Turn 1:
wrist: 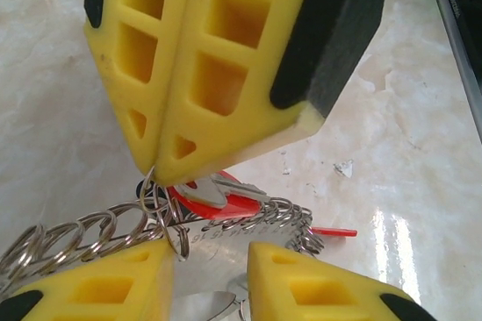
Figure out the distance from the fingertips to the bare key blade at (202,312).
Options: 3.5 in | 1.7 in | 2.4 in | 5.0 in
5.0 in
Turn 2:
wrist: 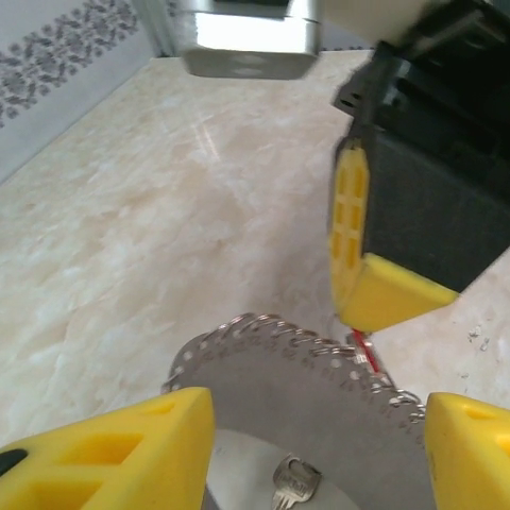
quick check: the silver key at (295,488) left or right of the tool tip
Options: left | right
left
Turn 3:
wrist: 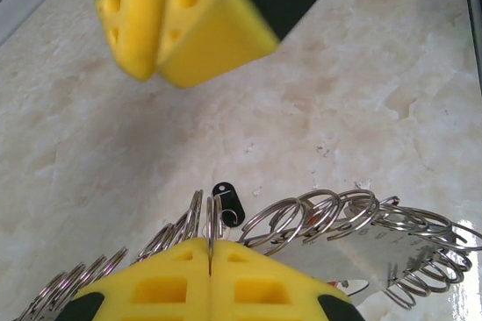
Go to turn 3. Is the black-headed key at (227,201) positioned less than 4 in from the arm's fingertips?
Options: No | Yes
No
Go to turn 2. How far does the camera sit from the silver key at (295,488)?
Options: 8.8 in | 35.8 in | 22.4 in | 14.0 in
8.8 in
